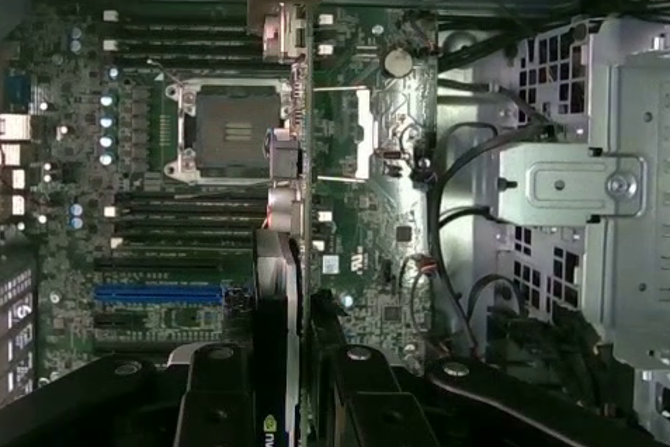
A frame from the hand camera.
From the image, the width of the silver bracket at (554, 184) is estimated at 5 cm.
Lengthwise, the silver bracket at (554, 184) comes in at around 8 cm.
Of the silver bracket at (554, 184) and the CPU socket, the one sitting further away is the CPU socket.
